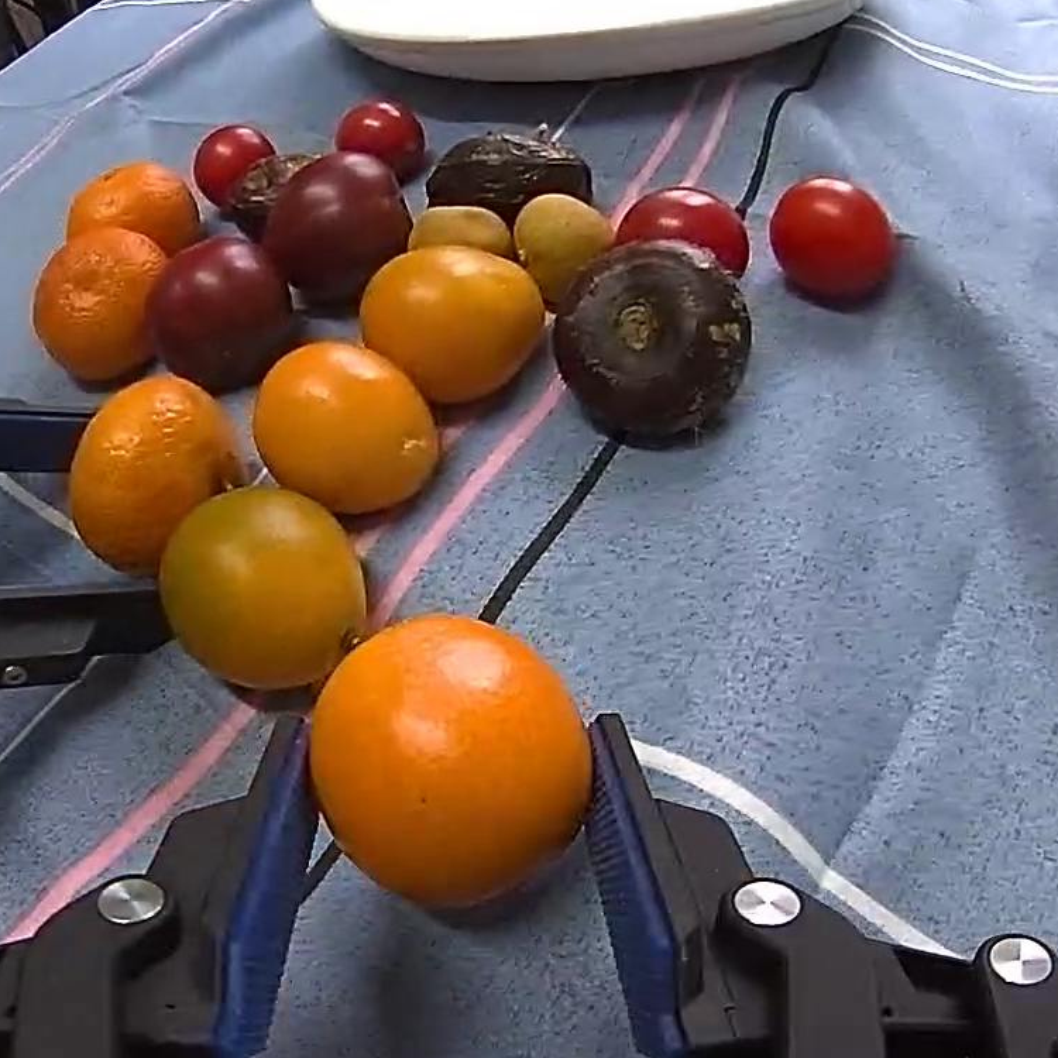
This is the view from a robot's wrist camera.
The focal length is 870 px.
Q: If something is placed just right of the dark brown wrinkled fruit at 655,332 in the picture, is it on the side of the dark brown wrinkled fruit at 655,332 that faces the yellow-green fruit at 483,230?
1) no
2) yes
A: 1) no
Q: Starting at the yellow-green fruit at 483,230 in the picture, which direction, left or right, leads horizontally to the red tomato at 827,230?
1) left
2) right
A: 2) right
Q: Seen from the camera, does reaching the red tomato at 827,230 from its right put the hand between the dark brown wrinkled fruit at 655,332 and the red tomato at 827,230?
1) yes
2) no
A: 2) no
